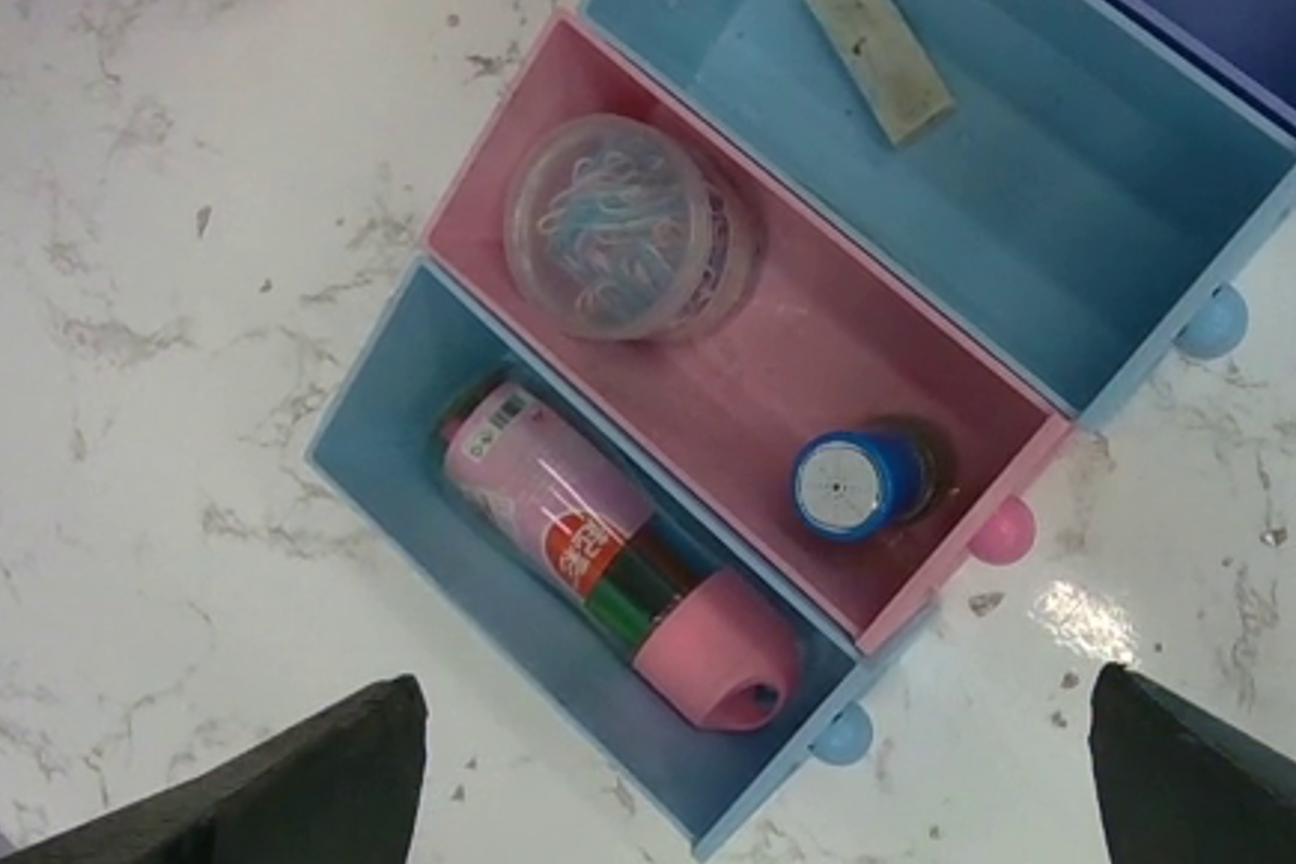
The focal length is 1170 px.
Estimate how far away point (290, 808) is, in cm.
10.7
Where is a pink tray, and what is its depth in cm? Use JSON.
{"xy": [755, 373], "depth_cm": 36.4}
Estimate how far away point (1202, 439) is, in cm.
32.6
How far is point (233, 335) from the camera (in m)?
0.43
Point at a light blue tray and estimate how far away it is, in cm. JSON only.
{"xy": [1059, 195], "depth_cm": 32.7}
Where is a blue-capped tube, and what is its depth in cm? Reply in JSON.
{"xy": [862, 481], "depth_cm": 29.0}
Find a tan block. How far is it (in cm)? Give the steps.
Position in the image: (874, 46)
Edge pixels: (844, 64), (908, 25)
Apparent size = √((908 - 844)² + (64 - 25)²) = 75 px
Real size ≈ 2.0 cm
Depth = focal length · real size / apparent size = 1170 · 2.0 / 75 = 31.2 cm
